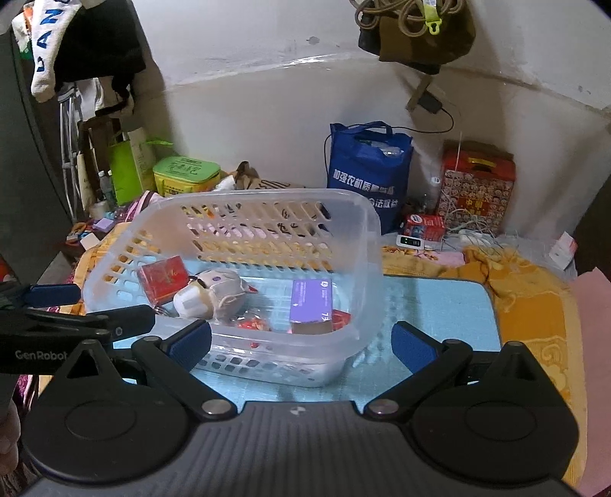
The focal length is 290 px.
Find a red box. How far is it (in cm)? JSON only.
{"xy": [425, 226], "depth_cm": 88.2}
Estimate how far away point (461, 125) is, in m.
0.725
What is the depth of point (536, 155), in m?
0.673
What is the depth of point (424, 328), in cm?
30.6
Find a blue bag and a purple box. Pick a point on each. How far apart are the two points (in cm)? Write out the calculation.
Blue bag: pixel (359, 166), depth: about 78.9 cm
Purple box: pixel (312, 296), depth: about 26.5 cm
Offset in the image plane: about 33.4 cm
Depth offset = 78.9 - 26.5 = 52.4 cm
Total distance = sqrt(offset in the image plane^2 + depth offset^2) = sqrt(33.4^2 + 52.4^2) = 62.1 cm
